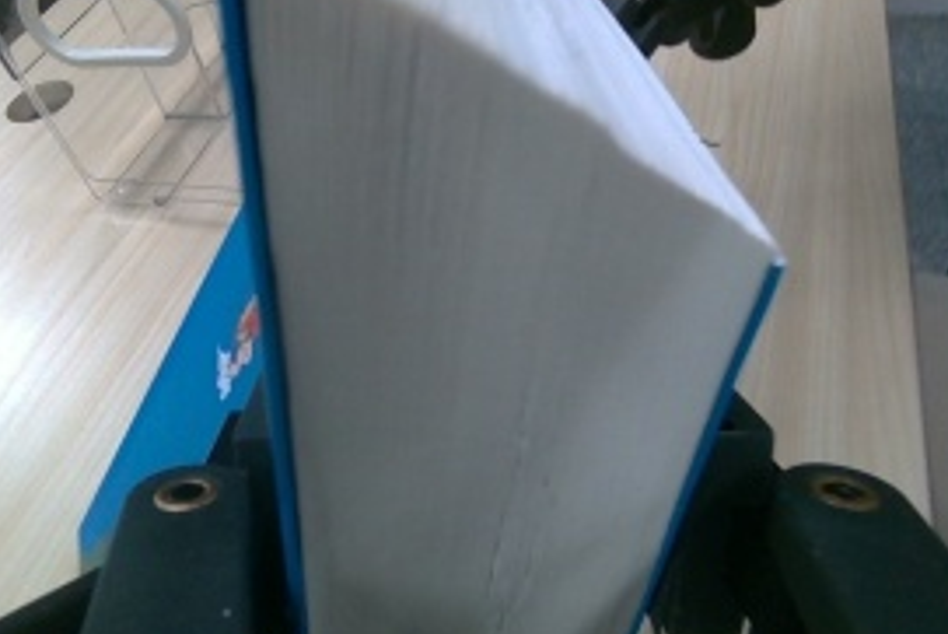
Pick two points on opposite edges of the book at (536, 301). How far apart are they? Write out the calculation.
Physical size ≈ 4.0 cm
Opposite edges: (266, 333), (777, 273)
Size in pixels = √((777 − 266)² + (333 − 273)²) = 515 px
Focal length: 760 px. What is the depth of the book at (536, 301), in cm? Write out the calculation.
Depth = focal length × physical size ÷ size in pixels = 760 × 4.0 ÷ 515 = 5.9 cm
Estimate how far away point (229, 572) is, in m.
0.063
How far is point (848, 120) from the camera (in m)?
0.371
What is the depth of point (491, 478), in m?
0.068
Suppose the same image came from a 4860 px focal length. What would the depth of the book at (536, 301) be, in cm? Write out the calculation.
Depth = focal length × physical size ÷ size in pixels = 4860 × 4.0 ÷ 515 = 37.7 cm
